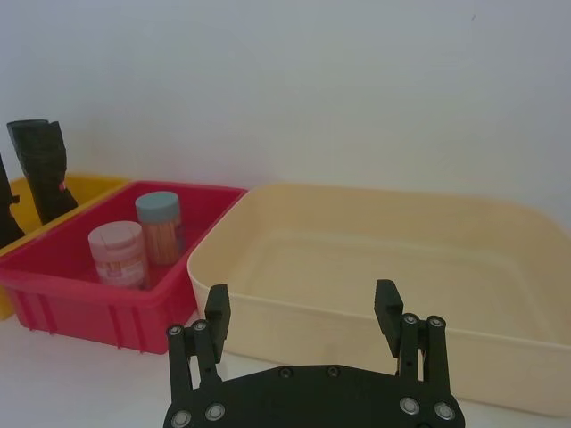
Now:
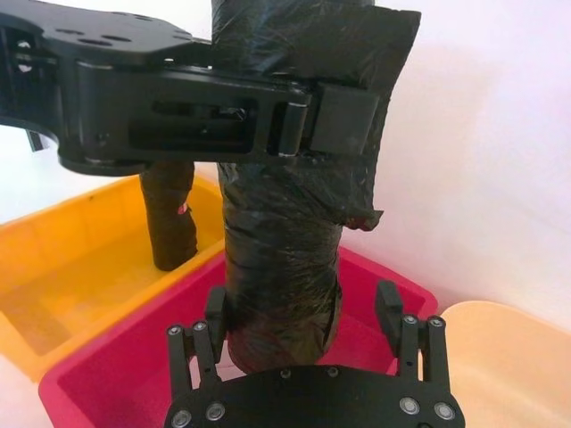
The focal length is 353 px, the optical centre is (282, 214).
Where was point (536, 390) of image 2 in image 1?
[313, 228]
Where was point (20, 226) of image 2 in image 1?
out of view
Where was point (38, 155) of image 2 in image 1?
out of view
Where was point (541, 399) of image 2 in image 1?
[316, 232]
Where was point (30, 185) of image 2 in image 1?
out of view
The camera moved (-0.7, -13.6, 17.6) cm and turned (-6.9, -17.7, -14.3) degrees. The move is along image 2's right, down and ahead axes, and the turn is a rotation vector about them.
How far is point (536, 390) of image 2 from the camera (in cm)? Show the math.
Match in image 1: (313, 228)
Lens distortion: small
With the camera's turn undone = (313, 228) rotated by (6.9, 17.7, 14.3) degrees = (429, 207)
Disparity in y = 207 - 390 = -183 px
Pixels from centre = 207 - 214 = -7 px
Depth = (focal length * move down - pixels from centre * move ahead) / disparity = (353 * (-13.6) - (-7) * 17.6) / (-183) = (-4800.8 - (-123.2)) / (-183) = -4677.6 / (-183) = 25.6 cm
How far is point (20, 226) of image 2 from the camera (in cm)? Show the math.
Match in image 1: out of view, so can't triangulate
Estimated depth ~ 33.5 cm
